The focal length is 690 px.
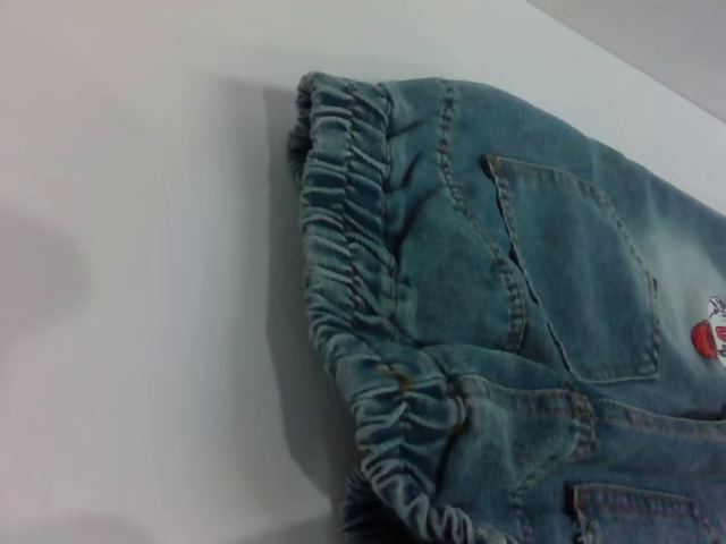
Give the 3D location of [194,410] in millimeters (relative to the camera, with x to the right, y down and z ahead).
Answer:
(-52, 44, 225)

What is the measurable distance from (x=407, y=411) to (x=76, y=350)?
0.110 m

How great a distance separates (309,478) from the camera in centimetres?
24.3

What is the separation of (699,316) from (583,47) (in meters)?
0.213

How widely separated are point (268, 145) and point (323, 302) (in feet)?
0.245

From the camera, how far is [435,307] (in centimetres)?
28.6

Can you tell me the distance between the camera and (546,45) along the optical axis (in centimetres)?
48.1

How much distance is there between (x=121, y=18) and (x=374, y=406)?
17.4cm

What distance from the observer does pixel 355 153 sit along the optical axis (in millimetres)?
286

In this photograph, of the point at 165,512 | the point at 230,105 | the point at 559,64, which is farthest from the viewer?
the point at 559,64

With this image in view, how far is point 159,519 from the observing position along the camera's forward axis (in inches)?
8.11

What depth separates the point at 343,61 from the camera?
13.28 inches

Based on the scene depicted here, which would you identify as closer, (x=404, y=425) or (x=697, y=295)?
(x=404, y=425)

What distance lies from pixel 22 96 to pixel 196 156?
0.061 metres

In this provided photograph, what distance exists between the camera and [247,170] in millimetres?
276

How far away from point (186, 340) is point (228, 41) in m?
0.136

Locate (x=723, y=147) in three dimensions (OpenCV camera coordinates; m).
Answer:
(0.333, -0.117, 0.632)

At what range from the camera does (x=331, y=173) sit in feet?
0.905

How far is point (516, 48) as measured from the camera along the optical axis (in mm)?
452

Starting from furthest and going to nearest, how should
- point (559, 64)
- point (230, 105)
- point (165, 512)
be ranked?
point (559, 64)
point (230, 105)
point (165, 512)

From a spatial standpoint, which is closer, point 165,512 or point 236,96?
point 165,512

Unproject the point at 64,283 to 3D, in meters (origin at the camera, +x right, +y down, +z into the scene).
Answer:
(-0.090, 0.002, 0.215)
